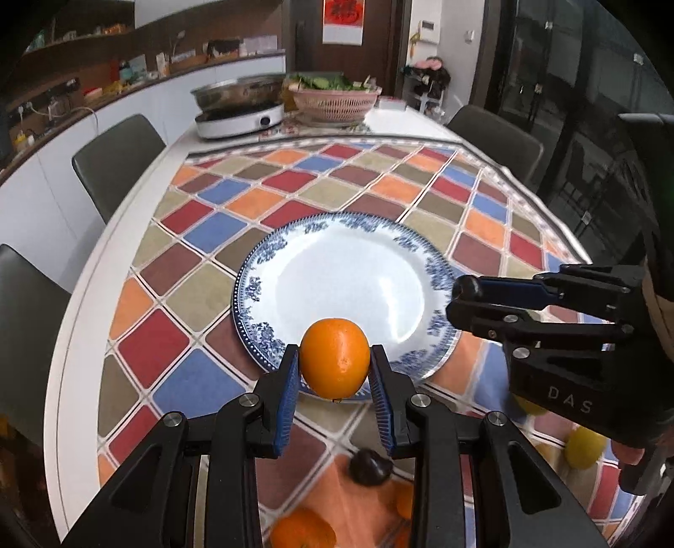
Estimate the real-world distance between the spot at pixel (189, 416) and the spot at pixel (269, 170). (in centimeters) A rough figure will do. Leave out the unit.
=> 39
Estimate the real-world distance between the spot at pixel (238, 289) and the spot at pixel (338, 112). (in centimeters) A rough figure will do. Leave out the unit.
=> 53
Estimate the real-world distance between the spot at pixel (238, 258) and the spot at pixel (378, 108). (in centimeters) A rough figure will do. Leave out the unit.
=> 85
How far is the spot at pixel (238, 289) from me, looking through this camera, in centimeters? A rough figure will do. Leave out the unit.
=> 23
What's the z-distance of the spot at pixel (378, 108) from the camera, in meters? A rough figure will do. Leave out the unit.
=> 0.78
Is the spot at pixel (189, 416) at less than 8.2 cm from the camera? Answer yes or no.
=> No
